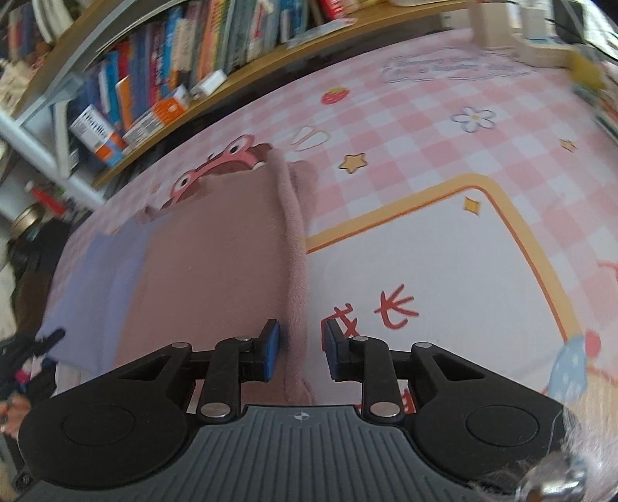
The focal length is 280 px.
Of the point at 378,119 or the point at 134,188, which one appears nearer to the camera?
the point at 378,119

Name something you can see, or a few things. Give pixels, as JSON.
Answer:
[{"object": "pink garment", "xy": [217, 263]}]

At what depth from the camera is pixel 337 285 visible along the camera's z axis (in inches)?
7.56

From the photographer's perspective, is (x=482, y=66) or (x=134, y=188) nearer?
(x=482, y=66)

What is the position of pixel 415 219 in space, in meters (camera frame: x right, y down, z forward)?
(0.081, -0.026, 0.189)

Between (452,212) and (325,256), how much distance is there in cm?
9.7

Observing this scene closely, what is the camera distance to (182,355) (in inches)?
3.11

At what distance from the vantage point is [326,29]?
358 mm

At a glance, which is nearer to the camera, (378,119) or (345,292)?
(345,292)

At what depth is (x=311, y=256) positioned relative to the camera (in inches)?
8.40

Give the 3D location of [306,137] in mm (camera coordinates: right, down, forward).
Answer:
(9, -130, 293)

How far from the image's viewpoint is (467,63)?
0.249 meters

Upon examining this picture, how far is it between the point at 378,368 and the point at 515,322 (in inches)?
4.47

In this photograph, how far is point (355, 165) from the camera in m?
0.240

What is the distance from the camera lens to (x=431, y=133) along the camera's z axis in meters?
0.221

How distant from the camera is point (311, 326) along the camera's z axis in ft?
0.608

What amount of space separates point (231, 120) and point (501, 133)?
1.231ft

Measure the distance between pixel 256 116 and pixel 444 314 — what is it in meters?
0.361
